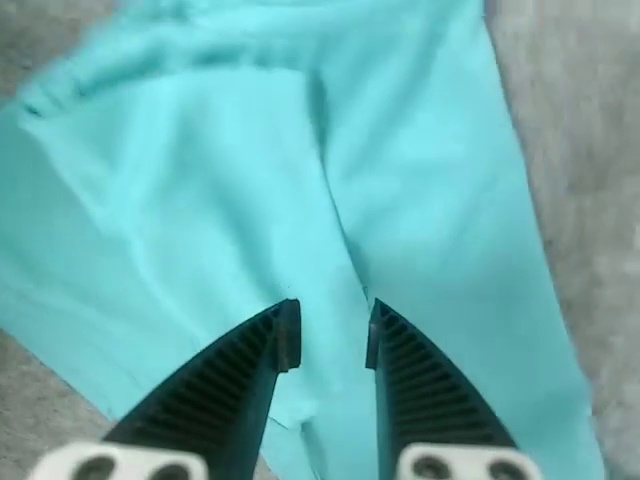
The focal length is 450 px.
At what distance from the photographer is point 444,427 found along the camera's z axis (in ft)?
0.27

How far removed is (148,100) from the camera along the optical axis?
142 millimetres

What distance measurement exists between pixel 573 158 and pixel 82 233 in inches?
6.73

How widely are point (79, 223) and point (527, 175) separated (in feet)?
0.51

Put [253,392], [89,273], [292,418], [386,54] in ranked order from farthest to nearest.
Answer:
[292,418] > [89,273] > [386,54] > [253,392]

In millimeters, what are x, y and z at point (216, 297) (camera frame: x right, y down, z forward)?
(-43, 22, 171)

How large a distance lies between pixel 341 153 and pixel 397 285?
0.178 feet

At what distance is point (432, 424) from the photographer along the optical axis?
0.08 meters

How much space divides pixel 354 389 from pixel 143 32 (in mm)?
151

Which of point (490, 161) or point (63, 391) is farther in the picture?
point (63, 391)

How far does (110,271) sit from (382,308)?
103 mm

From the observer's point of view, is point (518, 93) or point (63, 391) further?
point (63, 391)

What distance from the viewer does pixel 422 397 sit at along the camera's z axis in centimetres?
9.2

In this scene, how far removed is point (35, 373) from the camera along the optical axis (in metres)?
0.19

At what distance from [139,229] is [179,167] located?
28mm

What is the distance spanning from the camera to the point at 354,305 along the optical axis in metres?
0.17

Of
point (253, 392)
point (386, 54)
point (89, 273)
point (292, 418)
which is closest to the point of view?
point (253, 392)

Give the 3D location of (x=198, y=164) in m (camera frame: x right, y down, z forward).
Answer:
(-0.044, -0.025, 0.150)

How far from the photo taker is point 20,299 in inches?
6.69

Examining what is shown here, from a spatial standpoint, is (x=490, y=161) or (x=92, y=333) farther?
(x=92, y=333)

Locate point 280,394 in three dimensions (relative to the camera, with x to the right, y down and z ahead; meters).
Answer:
(-0.021, 0.065, 0.190)

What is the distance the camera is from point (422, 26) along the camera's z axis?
0.439 feet

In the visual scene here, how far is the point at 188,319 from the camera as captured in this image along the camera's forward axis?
0.17 metres
